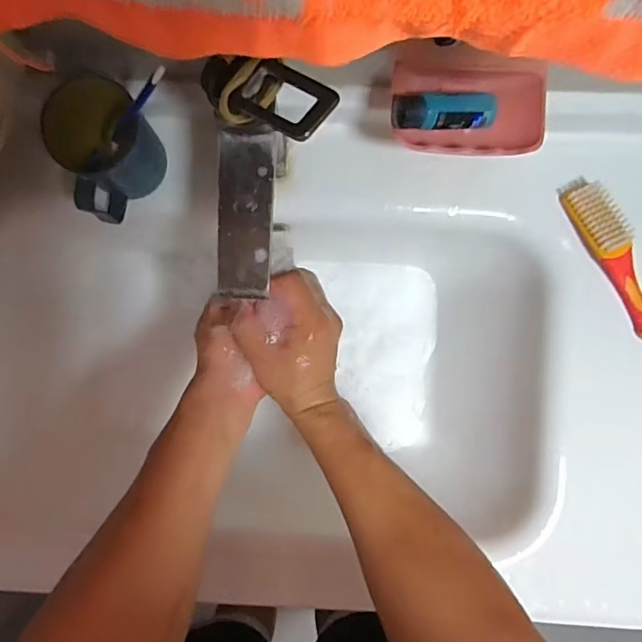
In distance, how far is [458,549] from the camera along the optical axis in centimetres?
35.3

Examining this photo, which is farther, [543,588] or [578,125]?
[578,125]

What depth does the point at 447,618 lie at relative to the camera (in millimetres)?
326

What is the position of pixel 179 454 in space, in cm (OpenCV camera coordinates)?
(-11.3, 10.6, 37.9)

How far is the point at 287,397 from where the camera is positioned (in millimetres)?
424

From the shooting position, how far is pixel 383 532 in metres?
0.36

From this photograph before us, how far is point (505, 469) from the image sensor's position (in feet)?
1.76

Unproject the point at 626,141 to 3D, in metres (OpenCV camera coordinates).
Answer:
(0.308, -0.181, 0.533)

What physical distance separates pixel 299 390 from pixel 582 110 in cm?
42.3

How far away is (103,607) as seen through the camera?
0.30 m

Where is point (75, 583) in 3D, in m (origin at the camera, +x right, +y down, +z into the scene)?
(-0.165, 0.176, 0.317)

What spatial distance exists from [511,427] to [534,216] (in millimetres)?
245

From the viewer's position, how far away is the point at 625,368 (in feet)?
1.69

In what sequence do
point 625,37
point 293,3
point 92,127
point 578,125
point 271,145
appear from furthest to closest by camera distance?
point 578,125 → point 92,127 → point 271,145 → point 625,37 → point 293,3

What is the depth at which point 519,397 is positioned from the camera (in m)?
0.54

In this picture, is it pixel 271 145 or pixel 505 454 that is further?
pixel 505 454

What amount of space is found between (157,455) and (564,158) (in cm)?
51.9

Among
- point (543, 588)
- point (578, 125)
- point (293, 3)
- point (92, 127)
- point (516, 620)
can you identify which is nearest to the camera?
point (293, 3)

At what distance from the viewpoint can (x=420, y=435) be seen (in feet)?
2.03

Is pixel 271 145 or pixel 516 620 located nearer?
pixel 516 620

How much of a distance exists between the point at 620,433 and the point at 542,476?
8.7 centimetres

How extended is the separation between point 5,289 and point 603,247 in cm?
60.6

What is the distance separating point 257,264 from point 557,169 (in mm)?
386
